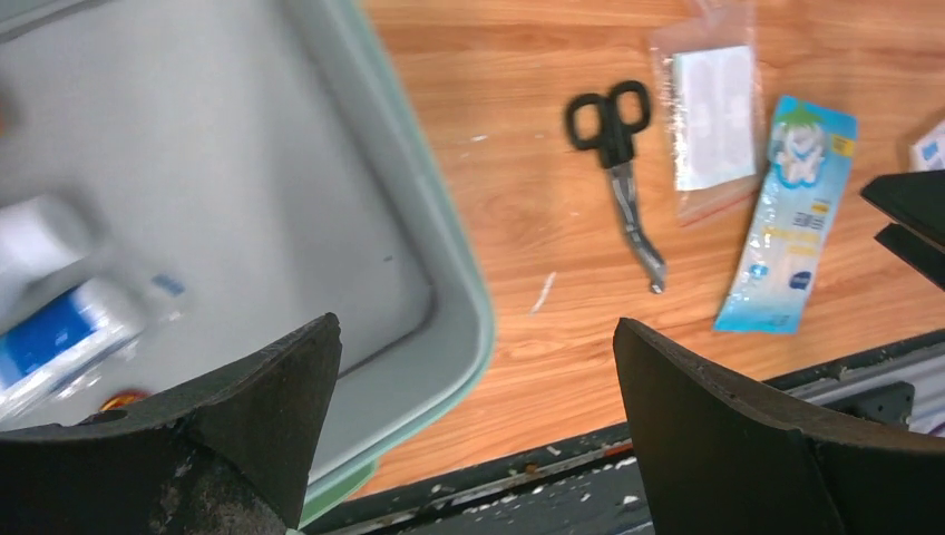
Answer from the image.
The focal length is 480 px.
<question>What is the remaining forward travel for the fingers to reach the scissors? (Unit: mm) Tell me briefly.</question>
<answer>174 mm more.</answer>
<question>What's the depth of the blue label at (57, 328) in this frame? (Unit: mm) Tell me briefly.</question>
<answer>Somewhere near 197 mm.</answer>
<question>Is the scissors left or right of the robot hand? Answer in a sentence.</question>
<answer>That's right.</answer>
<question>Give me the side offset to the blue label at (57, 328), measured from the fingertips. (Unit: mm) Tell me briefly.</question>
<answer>Should be 174 mm to the left.</answer>
